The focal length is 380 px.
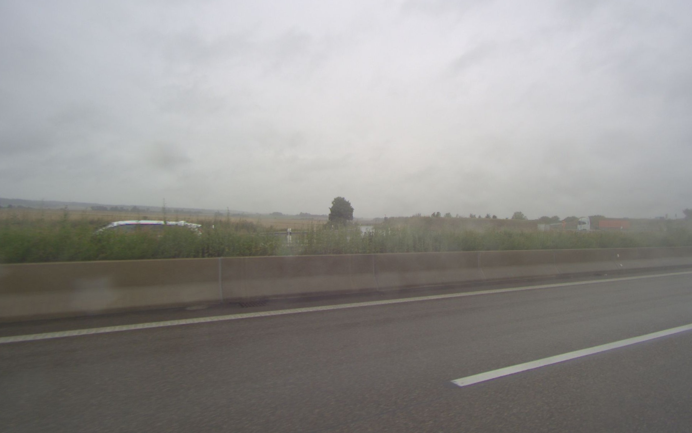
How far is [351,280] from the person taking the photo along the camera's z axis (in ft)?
28.0

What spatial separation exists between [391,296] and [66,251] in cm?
649

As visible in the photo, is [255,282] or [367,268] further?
[367,268]

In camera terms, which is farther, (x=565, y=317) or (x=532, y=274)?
(x=532, y=274)

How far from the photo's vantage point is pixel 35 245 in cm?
624

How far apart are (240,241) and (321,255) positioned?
5.82 ft

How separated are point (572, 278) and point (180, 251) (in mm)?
10412

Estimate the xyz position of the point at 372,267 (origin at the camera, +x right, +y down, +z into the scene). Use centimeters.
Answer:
(64, 116, 897)

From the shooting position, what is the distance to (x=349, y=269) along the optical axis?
8691 millimetres

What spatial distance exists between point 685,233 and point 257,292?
21297 mm

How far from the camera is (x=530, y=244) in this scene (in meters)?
12.2

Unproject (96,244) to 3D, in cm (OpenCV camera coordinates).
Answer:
(-457, 50, 694)

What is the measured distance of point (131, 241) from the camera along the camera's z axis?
699cm

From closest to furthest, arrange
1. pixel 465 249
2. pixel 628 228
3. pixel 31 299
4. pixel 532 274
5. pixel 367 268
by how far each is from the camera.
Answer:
1. pixel 31 299
2. pixel 367 268
3. pixel 465 249
4. pixel 532 274
5. pixel 628 228

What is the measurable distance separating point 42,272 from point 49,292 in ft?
1.06

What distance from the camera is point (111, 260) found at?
21.3 feet

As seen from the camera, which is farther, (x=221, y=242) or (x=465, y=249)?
(x=465, y=249)

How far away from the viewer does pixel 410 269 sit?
31.0 ft

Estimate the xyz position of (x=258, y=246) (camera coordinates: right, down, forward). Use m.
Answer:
(-1.90, 0.63, 8.20)

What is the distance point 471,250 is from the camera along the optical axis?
10.6 m

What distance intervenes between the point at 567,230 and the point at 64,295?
15.1m

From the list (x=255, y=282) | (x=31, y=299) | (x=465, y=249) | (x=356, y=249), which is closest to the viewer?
(x=31, y=299)

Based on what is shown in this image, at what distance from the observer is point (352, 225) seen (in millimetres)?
9623
